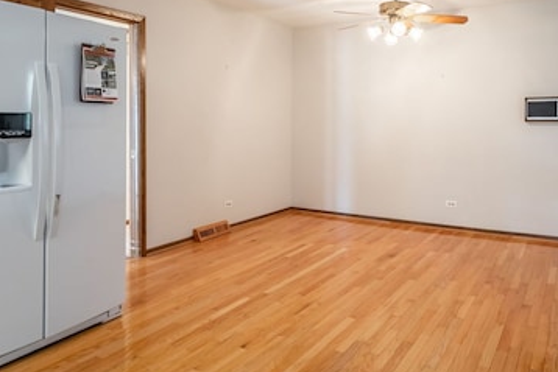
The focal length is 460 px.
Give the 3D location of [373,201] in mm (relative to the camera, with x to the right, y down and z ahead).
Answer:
(1258, 187, 6033)

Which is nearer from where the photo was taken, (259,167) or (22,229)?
(22,229)

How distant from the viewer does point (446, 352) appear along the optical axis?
2.67m

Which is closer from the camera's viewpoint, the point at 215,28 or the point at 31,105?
the point at 31,105

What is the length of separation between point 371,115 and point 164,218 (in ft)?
9.34

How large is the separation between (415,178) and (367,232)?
95 centimetres

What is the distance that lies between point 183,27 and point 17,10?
2.40 m

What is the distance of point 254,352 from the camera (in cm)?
276

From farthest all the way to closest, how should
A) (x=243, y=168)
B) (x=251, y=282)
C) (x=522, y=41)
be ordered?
(x=243, y=168) > (x=522, y=41) > (x=251, y=282)

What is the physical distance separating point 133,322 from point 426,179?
3.74m

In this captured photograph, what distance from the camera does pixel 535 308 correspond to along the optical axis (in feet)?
10.5

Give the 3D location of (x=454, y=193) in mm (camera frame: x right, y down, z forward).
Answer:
(2106, 83, 5377)

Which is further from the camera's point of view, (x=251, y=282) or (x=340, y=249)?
(x=340, y=249)

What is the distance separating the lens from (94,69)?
286 centimetres

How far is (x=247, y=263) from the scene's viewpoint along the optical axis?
435 centimetres

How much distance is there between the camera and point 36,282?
277cm

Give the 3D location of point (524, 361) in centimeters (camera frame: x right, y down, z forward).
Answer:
(135, 95, 253)

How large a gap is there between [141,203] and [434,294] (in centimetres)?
280

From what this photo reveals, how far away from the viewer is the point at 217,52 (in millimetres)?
5226

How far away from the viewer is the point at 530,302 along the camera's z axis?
130 inches

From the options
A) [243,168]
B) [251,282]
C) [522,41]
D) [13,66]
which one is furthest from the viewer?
[243,168]

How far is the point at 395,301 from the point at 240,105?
3.19 m

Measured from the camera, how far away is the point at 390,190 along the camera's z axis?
19.3ft
